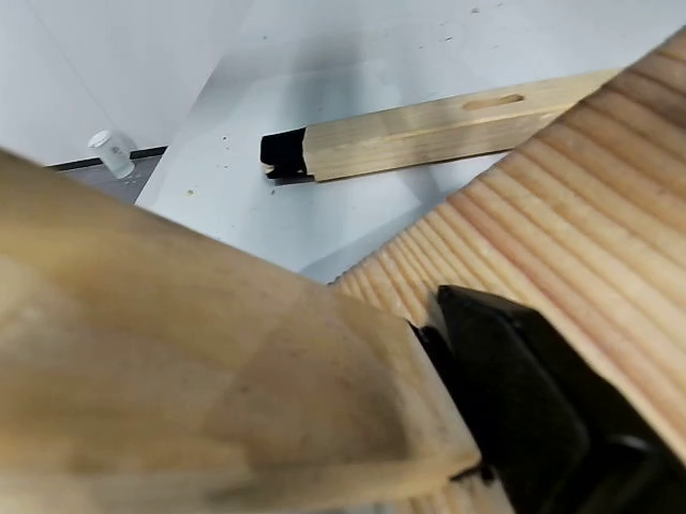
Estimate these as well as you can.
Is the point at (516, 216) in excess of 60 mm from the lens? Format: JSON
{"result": true}
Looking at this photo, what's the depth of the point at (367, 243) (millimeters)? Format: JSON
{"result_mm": 162}
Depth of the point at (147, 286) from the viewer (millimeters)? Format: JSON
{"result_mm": 54}
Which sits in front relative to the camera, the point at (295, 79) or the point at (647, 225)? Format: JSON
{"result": "point at (647, 225)"}
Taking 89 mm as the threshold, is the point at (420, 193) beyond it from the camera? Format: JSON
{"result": true}
